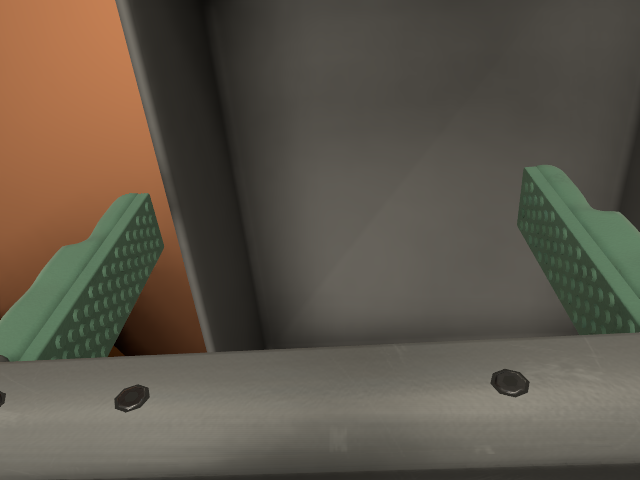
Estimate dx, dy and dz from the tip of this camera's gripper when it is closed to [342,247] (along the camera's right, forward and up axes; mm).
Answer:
(8, 126, -14)

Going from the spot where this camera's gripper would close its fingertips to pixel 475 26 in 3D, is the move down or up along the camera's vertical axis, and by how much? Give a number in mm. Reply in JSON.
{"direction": "up", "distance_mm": 82}

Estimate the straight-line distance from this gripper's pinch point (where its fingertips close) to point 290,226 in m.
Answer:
0.12

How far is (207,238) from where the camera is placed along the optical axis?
215mm

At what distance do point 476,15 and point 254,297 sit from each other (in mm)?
181

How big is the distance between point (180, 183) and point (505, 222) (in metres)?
0.17

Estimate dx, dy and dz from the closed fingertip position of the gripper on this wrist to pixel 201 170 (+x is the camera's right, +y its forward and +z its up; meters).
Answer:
(-0.051, 0.048, 0.018)

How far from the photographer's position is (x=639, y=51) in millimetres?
233

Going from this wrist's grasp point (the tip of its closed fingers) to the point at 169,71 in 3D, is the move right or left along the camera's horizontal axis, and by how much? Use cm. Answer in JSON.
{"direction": "left", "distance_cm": 5.5}

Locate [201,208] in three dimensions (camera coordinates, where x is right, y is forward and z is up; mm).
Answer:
(-46, 209, 12)

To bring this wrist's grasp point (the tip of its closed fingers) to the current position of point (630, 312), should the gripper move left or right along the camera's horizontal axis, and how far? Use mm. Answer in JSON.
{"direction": "right", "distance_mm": 53}

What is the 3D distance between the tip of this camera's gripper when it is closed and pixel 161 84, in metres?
0.07

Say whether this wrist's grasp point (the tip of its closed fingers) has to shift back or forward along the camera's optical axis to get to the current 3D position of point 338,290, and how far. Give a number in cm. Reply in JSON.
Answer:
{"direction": "forward", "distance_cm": 14.1}

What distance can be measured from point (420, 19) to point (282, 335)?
0.19m

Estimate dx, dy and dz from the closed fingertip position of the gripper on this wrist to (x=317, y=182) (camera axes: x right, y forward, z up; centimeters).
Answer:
(-0.6, 10.6, 1.9)

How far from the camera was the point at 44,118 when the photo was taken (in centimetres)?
26.2

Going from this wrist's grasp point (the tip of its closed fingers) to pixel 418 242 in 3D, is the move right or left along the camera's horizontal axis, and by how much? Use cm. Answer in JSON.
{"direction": "right", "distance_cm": 4.8}

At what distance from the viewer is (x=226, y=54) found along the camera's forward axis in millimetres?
239

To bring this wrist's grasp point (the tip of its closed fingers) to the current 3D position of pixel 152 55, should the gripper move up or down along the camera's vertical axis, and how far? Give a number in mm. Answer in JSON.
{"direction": "up", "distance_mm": 48}

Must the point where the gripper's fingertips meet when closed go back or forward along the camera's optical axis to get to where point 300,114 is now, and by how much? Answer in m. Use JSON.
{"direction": "forward", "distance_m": 0.088}
